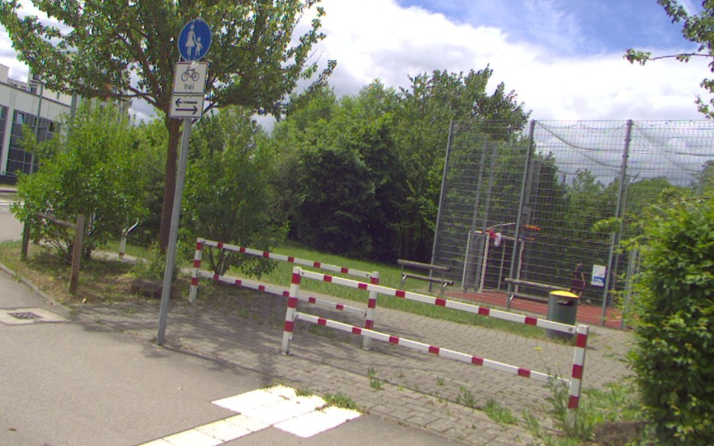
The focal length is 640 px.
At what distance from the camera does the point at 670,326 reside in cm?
466

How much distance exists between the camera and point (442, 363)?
773 centimetres

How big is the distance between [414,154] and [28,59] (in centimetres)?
2107

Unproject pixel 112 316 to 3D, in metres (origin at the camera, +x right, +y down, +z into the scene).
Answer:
(-2.89, 1.06, 7.29)

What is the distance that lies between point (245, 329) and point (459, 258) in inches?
747

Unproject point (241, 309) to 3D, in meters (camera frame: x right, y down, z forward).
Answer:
(-1.69, 1.22, 9.20)

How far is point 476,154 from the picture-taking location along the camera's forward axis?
89.7ft

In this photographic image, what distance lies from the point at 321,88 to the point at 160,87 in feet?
8.19

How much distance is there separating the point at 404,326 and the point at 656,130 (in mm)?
10237

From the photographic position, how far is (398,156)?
96.3ft

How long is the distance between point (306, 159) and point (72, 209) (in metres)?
19.0

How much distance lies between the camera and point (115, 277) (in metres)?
9.48

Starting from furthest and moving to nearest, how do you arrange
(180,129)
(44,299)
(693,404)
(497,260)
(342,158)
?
(342,158) → (497,260) → (180,129) → (44,299) → (693,404)

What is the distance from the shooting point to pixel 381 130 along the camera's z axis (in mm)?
29238

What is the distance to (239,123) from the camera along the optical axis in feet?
92.6

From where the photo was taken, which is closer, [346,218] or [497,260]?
[497,260]

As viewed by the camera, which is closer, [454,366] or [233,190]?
[454,366]

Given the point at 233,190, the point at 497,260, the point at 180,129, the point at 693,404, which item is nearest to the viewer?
the point at 693,404

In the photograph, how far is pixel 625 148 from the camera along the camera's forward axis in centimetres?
1911

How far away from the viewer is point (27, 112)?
6141 cm

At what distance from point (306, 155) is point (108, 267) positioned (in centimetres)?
1860

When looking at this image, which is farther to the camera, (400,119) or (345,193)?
(400,119)

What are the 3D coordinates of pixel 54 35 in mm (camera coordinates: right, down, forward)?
(-3926, -2339, 8008)
